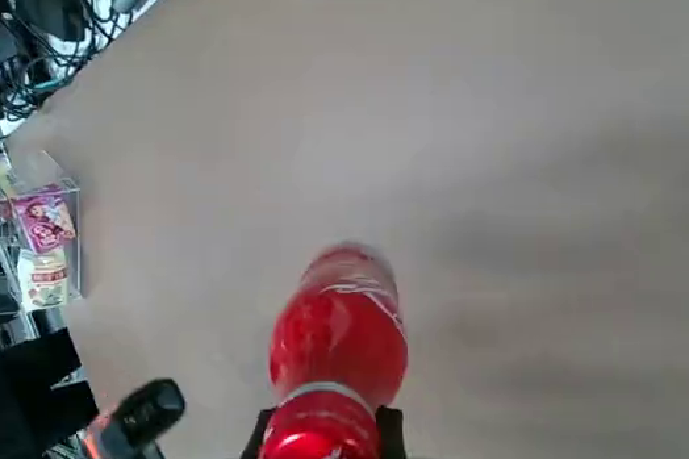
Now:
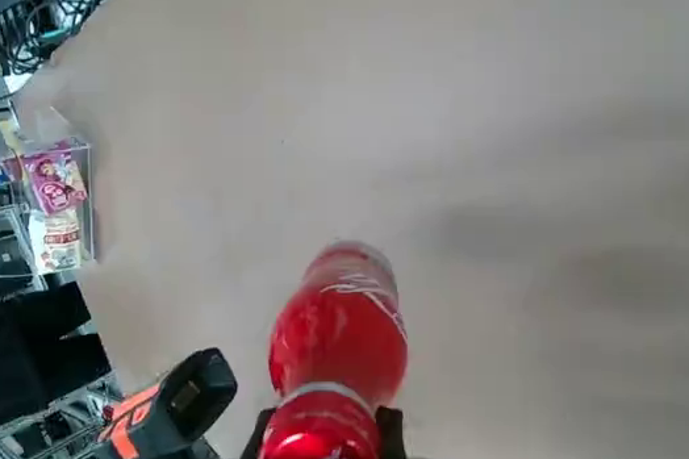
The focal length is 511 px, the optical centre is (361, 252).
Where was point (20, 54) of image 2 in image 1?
[14, 101]
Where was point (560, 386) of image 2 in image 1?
[516, 421]
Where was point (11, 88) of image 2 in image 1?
[4, 131]
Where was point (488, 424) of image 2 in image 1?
[453, 458]
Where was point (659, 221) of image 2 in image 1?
[592, 272]
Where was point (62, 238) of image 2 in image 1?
[50, 276]
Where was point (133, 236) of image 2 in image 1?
[119, 274]
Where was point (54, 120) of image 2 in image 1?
[45, 162]
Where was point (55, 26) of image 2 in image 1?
[49, 77]
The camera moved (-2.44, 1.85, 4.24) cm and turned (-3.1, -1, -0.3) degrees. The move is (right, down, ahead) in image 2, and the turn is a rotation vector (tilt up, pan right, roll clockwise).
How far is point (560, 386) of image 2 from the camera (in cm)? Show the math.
Same point in image 1: (516, 421)
Lens distortion: small
With the camera's turn undone = (516, 421) rotated by (3.1, 1, 0.3) degrees = (522, 392)
Disparity in x = 522 - 560 = -38 px
Pixels from centre = 522 - 361 = 161 px
Depth = (focal length · move right - pixels from centre · move ahead) / disparity = (511 · (-2.44) - 161 · 4.24) / (-38) = (-1246.84 - 682.64) / (-38) = -1929.48 / (-38) = 50.8 cm
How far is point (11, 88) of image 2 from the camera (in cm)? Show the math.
Same point in image 1: (4, 131)
Lens distortion: small
With the camera's turn undone = (4, 131) rotated by (3.1, 1, 0.3) degrees = (13, 101)
Disparity in y = 101 - 88 = 13 px
Pixels from centre = 101 - 252 = -151 px
Depth = (focal length · move down - pixels from centre · move ahead) / disparity = (511 · 1.85 - (-151) · 4.24) / 13 = (945.35 - (-640.24)) / 13 = 1585.59 / 13 = 122.0 cm
